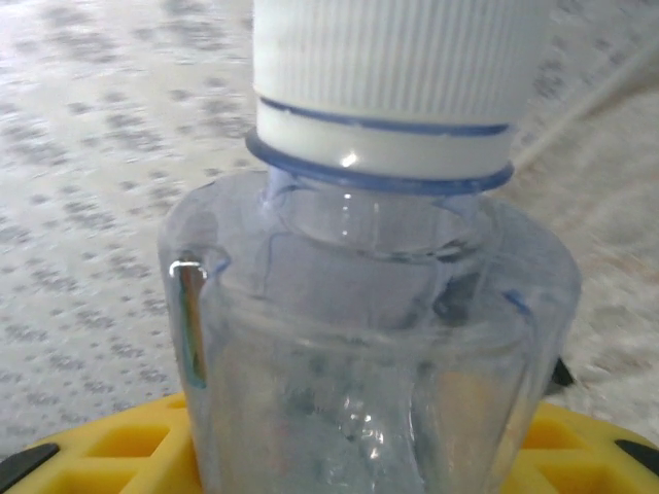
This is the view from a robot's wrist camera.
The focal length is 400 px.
What's the distance between point (235, 26) and point (87, 147) (cm)? Tell me briefly.
approx 18.1 cm
Depth order question: does point (30, 239) come after point (217, 40) going away from the camera?
yes
I need the depth offset of point (20, 245) relative to point (87, 147), please. I need it in cm. Answer in a sentence.
Point (20, 245) is 5.9 cm farther back.
Of the two, point (556, 44) and point (235, 26), which is closest to the camera? Answer in a sentence.
Pretty sure it's point (235, 26).
Depth reading at point (105, 130) (cm)? Answer in a sentence.
It's 36.9 cm away.
How much distance lies between point (105, 130) and point (556, 44), point to point (cm)? Answer in a sentence.
They're about 45.4 cm apart.
